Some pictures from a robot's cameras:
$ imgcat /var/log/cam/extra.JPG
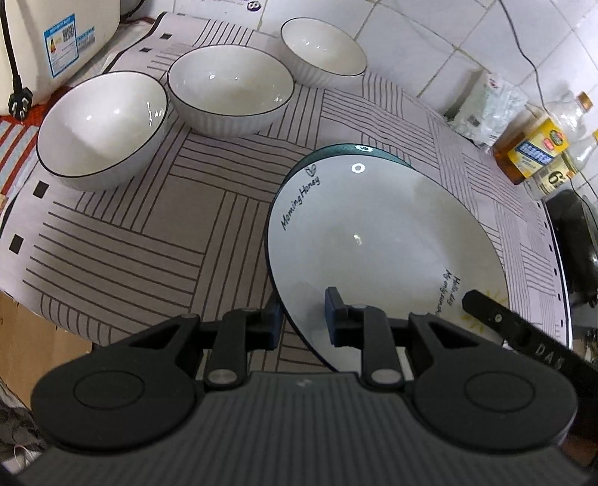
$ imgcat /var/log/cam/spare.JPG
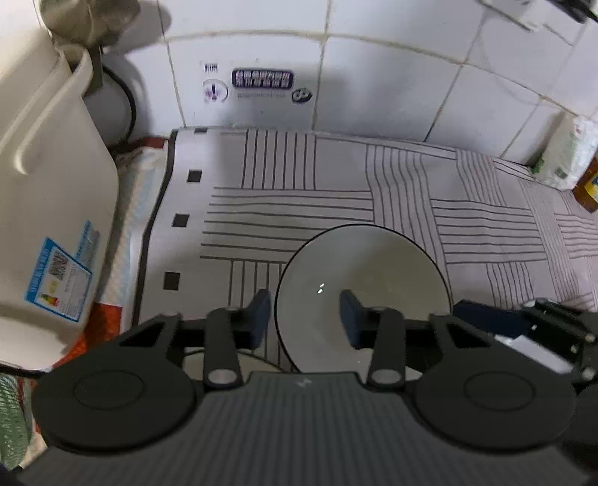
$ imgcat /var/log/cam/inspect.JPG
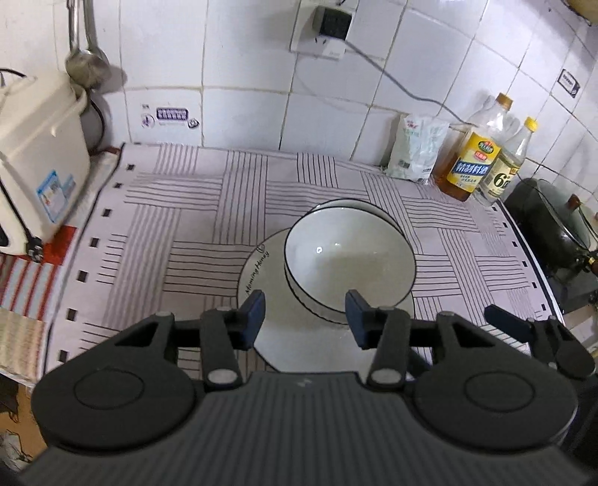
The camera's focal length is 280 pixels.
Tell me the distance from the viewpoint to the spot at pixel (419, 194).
The depth is 21.0 inches.
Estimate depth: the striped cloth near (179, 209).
15.4 inches or so.
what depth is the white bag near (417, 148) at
That's 19.1 inches.
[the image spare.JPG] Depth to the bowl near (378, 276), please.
It's roughly 7.4 inches from the lens.
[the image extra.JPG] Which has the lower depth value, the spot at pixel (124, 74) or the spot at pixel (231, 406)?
I'd say the spot at pixel (231, 406).
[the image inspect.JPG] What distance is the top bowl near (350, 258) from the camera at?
I'd say 10.6 inches.
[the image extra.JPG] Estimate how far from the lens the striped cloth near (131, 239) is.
Close to 7.5 inches.
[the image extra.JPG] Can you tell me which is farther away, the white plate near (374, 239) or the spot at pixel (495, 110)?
It would be the spot at pixel (495, 110).
